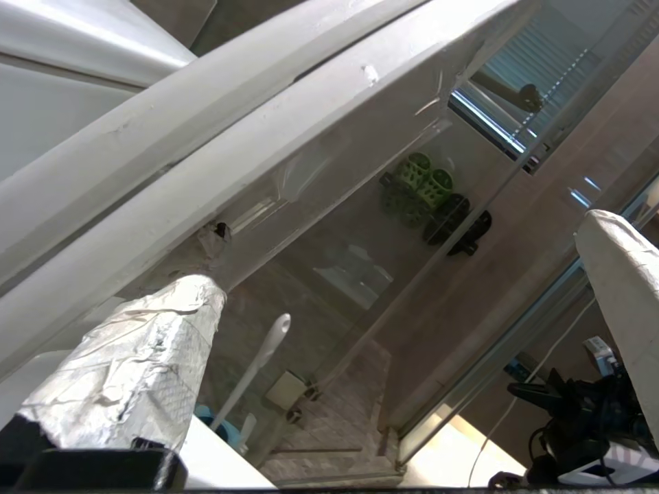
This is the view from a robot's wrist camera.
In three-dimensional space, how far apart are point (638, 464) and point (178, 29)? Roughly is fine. 92 cm
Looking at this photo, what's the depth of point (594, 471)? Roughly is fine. 55 cm
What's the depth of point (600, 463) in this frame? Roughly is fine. 54 cm
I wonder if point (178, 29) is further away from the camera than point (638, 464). yes
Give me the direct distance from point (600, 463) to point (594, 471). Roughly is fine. 2 cm
